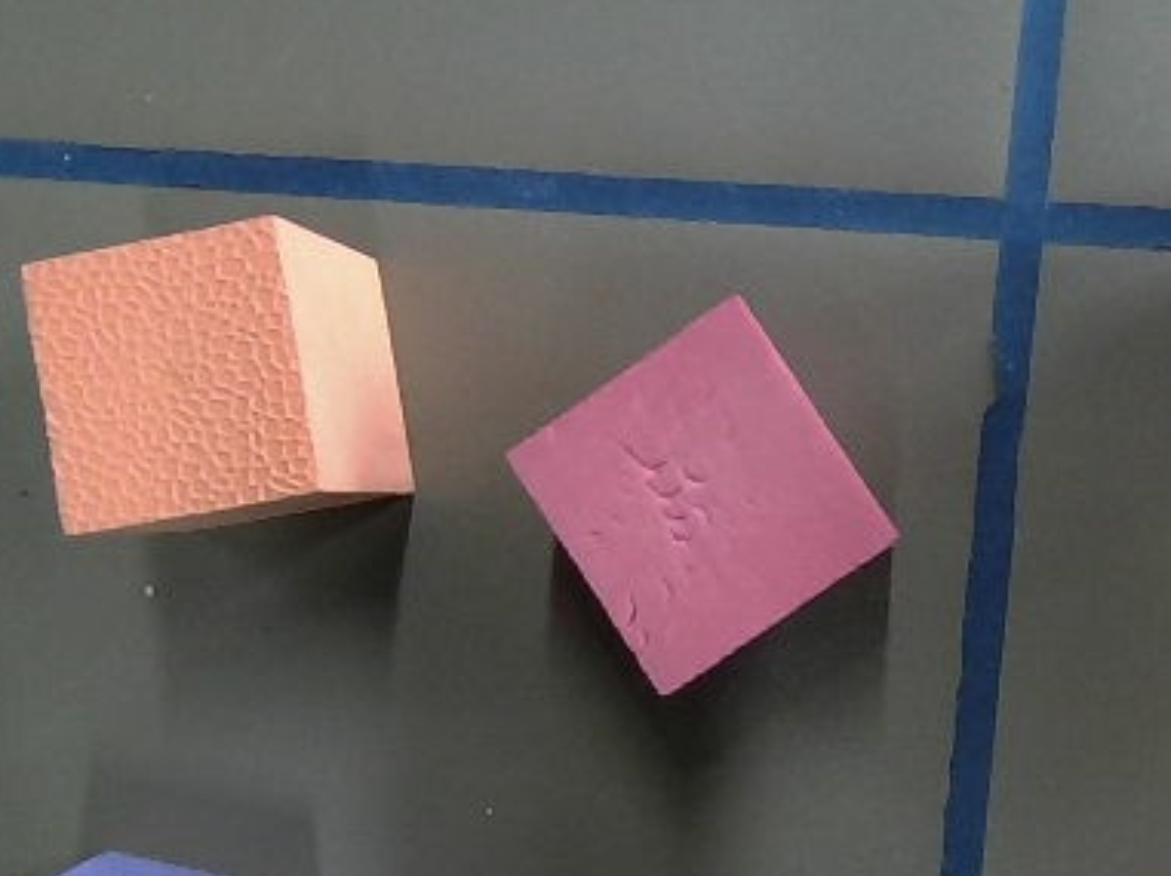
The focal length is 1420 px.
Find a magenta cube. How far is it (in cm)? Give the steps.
Location: (702, 496)
Edges: (621, 377), (783, 620)
Size in the image = sqrt((783 - 621)^2 + (620 - 377)^2) = 292 px
Real size ≈ 6.1 cm
Distance = focal length * real size / size in the image = 1420 * 6.1 / 292 = 29.7 cm
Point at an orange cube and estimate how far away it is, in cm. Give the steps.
Location: (216, 376)
Edges: (44, 403), (387, 346)
Size in the image = sqrt((387 - 44)^2 + (403 - 346)^2) = 348 px
Real size ≈ 7.9 cm
Distance = focal length * real size / size in the image = 1420 * 7.9 / 348 = 32.2 cm
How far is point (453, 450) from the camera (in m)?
0.36
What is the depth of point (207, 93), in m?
0.36
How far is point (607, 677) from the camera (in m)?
0.36
